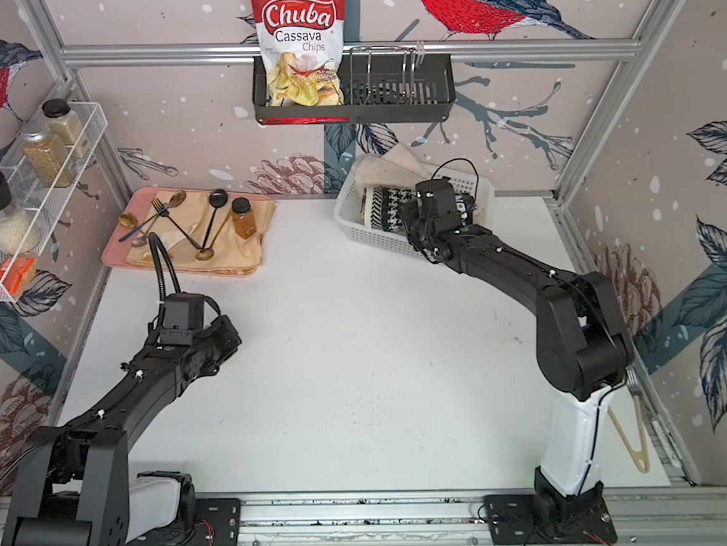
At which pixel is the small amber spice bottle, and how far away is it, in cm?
(244, 225), 109.9 cm
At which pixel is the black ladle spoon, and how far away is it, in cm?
(218, 199), 121.6 cm
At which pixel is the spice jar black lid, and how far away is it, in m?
(62, 123), 0.817 m
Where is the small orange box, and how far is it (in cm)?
(14, 274), 66.8 cm
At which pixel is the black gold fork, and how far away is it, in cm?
(158, 207), 120.2 cm
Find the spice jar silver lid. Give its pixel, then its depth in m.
(47, 155), 0.763 m
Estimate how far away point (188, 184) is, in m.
1.243
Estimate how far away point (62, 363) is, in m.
0.981
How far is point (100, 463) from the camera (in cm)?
42.7
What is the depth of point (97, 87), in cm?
103.2
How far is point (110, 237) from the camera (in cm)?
113.6
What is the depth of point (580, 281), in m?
0.561
